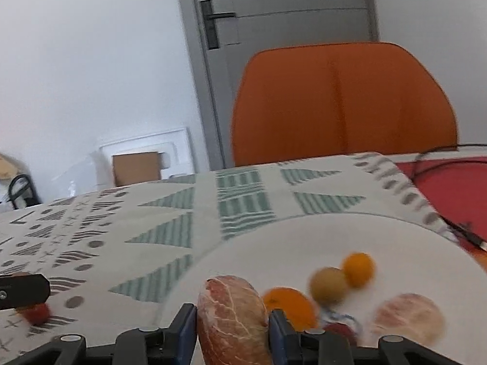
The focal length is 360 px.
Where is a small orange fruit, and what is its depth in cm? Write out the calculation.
Location: (298, 309)
Edge pixels: (268, 291), (315, 323)
Size in the image = √((315 - 268)² + (323 - 291)²) = 57 px
Real size ≈ 3.3 cm
Distance from the camera = focal length × real size / size in the image = 360 × 3.3 / 57 = 20.8 cm
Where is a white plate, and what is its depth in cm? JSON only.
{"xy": [280, 254], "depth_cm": 27.1}
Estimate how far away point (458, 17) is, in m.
0.791
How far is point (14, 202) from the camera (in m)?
1.609
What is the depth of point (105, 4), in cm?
136.0
